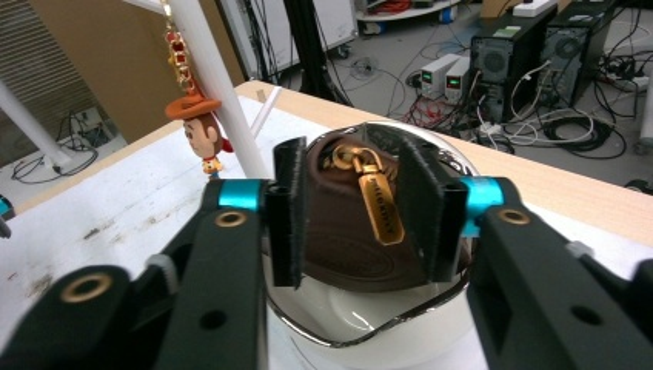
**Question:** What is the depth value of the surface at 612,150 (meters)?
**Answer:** 1.173 meters

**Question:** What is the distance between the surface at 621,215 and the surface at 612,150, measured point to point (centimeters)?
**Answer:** 121.4 centimeters

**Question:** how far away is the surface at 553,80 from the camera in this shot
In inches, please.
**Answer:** 51.7 inches

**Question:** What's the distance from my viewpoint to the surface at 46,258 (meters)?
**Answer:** 0.349 meters

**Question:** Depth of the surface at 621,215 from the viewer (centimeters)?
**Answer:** 25.6 centimeters

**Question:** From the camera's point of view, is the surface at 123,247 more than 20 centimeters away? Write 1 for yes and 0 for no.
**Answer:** 1

